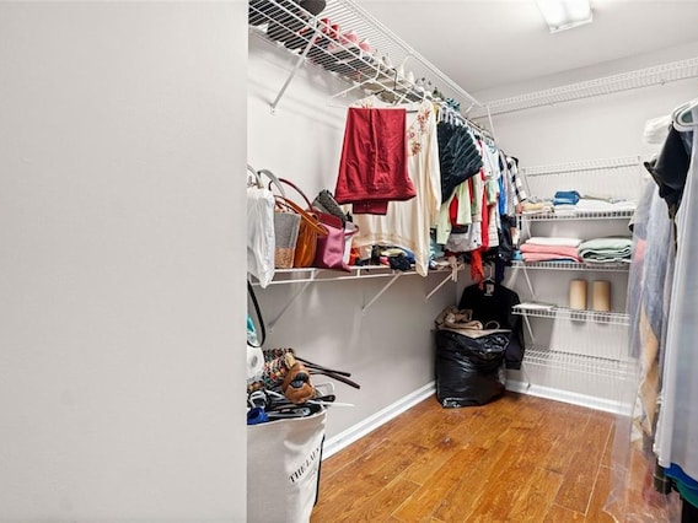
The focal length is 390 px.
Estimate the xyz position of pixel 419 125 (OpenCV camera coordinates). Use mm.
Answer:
(373, -713, 2039)

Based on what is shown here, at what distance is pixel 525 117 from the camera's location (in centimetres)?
307

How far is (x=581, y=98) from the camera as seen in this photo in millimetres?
2822

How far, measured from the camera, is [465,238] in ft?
7.58

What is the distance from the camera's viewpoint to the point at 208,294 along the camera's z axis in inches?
26.8

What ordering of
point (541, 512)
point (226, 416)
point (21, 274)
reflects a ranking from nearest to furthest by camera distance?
point (21, 274)
point (226, 416)
point (541, 512)

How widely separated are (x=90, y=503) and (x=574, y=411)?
116 inches

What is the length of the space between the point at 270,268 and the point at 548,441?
197 cm

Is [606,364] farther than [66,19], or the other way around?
[606,364]

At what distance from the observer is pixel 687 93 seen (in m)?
2.46

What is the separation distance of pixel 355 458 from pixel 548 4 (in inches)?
103

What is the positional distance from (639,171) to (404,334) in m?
1.97

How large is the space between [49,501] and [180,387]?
7.8 inches

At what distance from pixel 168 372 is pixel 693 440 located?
1.08 metres

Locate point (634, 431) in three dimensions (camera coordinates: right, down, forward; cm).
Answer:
(104, 62, 138)

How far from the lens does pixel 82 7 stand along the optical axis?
514 millimetres

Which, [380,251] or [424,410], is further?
[424,410]

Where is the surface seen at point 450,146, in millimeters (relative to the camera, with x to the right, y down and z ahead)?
(550, -622, 2095)

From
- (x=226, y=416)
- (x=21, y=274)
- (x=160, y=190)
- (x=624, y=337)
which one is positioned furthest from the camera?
(x=624, y=337)

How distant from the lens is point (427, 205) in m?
2.01

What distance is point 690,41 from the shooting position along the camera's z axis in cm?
243

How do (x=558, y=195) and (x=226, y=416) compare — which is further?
(x=558, y=195)

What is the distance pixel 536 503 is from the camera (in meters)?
1.65
